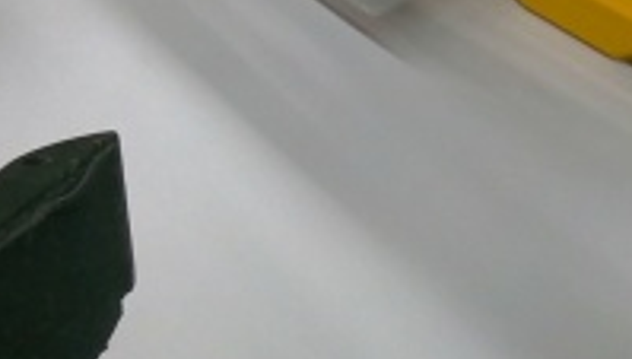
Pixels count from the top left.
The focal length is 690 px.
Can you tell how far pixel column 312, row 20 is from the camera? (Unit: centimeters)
29 centimeters
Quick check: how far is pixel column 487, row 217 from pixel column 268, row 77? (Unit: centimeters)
10 centimeters
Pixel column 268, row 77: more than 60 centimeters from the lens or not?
No
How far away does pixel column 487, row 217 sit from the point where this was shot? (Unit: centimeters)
23 centimeters
